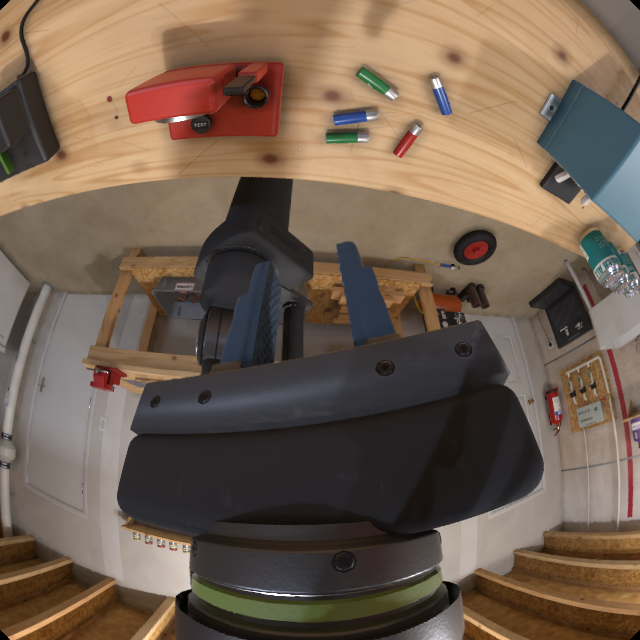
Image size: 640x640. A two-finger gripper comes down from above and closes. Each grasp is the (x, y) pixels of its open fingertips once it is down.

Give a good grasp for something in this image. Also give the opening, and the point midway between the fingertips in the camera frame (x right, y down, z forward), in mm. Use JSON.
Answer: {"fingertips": [[321, 139], [373, 133]], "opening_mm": 62, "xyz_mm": [32, -216, 262]}

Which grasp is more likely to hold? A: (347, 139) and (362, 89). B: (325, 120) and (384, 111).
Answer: B

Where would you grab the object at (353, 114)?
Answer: [[322, 119], [386, 113]]

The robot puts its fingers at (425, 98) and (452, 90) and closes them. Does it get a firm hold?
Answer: Yes

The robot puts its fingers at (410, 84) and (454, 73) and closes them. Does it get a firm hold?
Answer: Yes

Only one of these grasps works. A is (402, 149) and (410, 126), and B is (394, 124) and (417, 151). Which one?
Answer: B

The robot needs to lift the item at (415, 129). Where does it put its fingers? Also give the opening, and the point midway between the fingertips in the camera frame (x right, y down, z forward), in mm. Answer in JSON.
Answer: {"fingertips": [[394, 131], [417, 144]], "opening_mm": 35, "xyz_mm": [104, -218, 260]}

